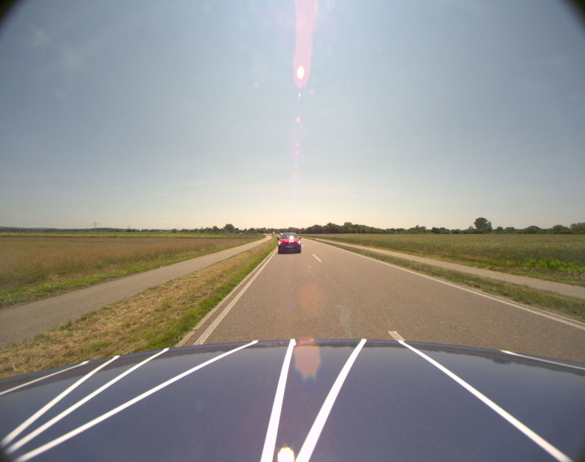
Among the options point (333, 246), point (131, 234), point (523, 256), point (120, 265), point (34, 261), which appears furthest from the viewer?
point (131, 234)

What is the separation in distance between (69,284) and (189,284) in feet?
16.0

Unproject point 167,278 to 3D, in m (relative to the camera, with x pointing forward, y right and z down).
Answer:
(9.80, -5.84, 2.20)

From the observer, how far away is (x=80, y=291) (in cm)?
765

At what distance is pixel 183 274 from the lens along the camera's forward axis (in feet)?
35.0

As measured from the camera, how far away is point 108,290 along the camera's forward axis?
7724 millimetres

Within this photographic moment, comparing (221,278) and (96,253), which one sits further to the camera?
(96,253)

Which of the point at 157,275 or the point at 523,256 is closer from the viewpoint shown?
the point at 157,275

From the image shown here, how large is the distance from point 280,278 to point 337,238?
4399 centimetres

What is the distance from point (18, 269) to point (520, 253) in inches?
999

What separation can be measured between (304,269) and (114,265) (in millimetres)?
11039

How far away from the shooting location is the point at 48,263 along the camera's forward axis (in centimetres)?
855

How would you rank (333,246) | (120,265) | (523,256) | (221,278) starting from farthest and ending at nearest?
(333,246) > (523,256) > (120,265) > (221,278)

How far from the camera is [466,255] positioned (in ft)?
51.6

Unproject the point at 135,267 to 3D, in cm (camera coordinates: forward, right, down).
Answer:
(1214, -906, 210)

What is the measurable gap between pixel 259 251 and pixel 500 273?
54.2ft

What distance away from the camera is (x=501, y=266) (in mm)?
12384

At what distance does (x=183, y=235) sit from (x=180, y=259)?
205 ft

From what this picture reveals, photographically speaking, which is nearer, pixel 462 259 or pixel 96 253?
pixel 96 253

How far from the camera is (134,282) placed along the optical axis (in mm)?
9032

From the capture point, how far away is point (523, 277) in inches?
373

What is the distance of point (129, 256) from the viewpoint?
12.3 meters

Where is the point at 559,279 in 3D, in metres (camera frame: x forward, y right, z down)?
(9.30, 11.88, 2.18)
